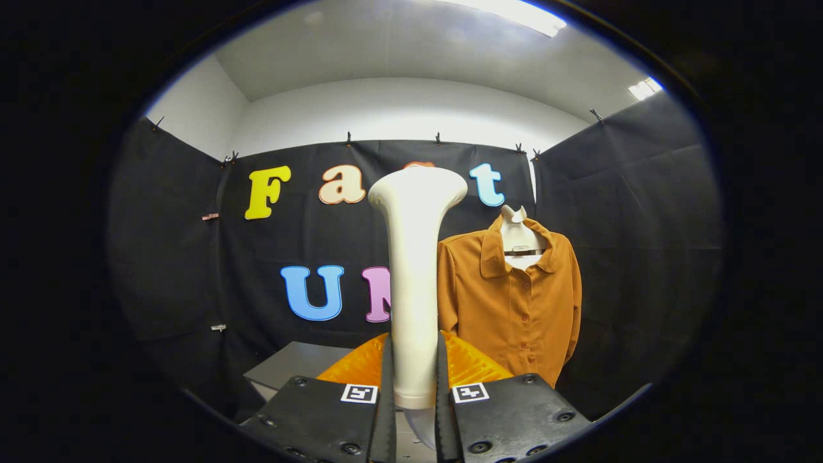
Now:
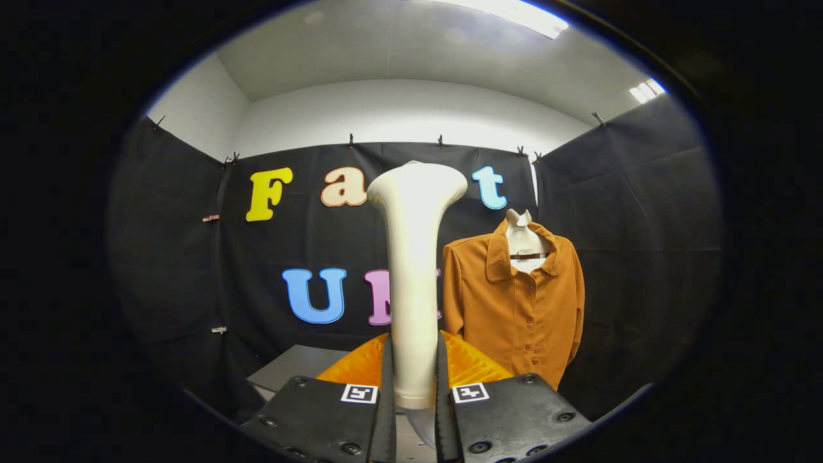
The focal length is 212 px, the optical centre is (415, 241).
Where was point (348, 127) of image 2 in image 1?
[347, 126]
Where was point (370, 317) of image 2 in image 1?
[367, 314]
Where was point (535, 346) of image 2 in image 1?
[531, 344]
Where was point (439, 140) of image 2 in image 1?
[436, 138]
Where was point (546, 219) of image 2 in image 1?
[543, 217]
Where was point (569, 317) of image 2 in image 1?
[566, 315]
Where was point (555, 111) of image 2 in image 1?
[554, 109]
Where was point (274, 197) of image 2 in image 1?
[273, 195]
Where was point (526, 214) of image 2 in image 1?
[521, 210]
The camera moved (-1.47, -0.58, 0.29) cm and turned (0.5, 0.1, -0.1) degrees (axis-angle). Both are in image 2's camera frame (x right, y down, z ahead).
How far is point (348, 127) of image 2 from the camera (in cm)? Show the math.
Same point in image 1: (347, 126)
Lens distortion: too large to triangulate
Depth by eye ≈ 102.5 cm
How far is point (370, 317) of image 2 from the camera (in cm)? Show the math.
Same point in image 1: (367, 314)
Lens distortion: too large to triangulate
Depth by eye ≈ 91.4 cm
